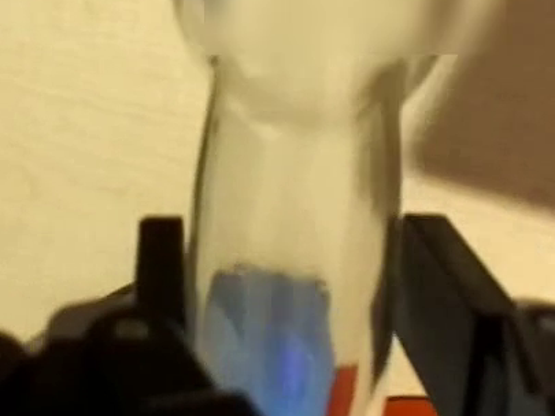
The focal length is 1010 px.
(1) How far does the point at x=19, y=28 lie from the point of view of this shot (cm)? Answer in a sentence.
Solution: Judging by eye, the point at x=19, y=28 is 39.8 cm from the camera.
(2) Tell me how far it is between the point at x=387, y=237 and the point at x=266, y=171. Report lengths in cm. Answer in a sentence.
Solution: The straight-line distance between the point at x=387, y=237 and the point at x=266, y=171 is 2.4 cm.
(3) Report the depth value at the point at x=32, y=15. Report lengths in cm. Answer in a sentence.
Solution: The z-distance from the camera to the point at x=32, y=15 is 39.1 cm.
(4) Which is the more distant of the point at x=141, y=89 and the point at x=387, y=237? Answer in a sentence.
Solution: Seen from the camera, of the point at x=141, y=89 and the point at x=387, y=237 the further one is the point at x=141, y=89.
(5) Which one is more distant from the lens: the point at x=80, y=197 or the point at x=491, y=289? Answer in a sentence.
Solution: Depth comparison of the point at x=80, y=197 and the point at x=491, y=289: the farther is the point at x=80, y=197.
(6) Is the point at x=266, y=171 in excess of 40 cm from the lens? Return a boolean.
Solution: False
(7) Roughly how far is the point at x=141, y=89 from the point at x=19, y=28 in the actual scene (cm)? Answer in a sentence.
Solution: The point at x=141, y=89 and the point at x=19, y=28 are 5.6 cm apart.
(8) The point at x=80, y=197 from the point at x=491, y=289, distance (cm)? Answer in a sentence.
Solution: The vector from the point at x=80, y=197 to the point at x=491, y=289 has a length of 36.0 cm.
